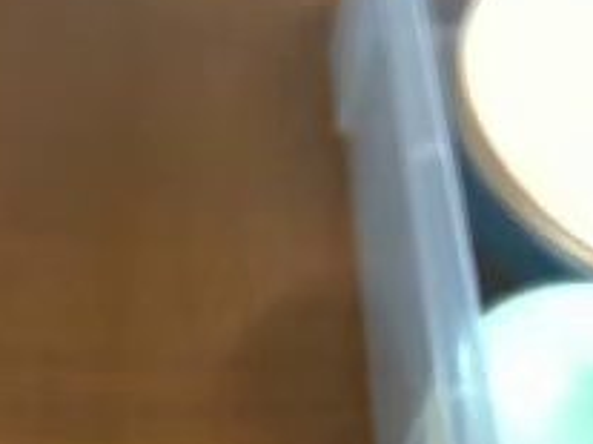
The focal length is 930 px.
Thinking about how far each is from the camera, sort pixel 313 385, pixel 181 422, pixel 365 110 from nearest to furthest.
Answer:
1. pixel 181 422
2. pixel 313 385
3. pixel 365 110

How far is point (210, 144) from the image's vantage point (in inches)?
18.21

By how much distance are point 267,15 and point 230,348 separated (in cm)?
21.5

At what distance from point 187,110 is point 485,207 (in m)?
0.157

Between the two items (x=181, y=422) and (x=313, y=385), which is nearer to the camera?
(x=181, y=422)

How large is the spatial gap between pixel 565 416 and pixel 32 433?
0.200 m

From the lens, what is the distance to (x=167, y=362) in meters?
0.379

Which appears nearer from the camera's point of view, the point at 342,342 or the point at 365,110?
the point at 342,342

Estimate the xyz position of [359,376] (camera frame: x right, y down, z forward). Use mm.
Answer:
(25, 64, 394)

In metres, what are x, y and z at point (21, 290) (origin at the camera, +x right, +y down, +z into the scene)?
(-0.117, 0.028, 0.387)

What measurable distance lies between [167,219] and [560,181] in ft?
0.572

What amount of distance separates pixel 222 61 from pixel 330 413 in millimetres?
207

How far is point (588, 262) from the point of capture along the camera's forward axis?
36.6cm

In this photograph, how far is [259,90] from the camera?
0.492 m

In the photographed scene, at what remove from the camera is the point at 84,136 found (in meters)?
0.450

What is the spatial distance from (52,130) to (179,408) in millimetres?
162

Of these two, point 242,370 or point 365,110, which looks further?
point 365,110

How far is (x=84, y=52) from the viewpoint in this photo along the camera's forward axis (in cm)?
48.7

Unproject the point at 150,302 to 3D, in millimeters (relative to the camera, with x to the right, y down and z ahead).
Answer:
(-62, 34, 396)

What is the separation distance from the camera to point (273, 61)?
508 mm

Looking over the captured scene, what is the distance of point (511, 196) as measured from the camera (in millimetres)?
379

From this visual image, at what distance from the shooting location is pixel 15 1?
504 millimetres

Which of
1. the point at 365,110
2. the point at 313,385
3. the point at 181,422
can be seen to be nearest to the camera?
the point at 181,422
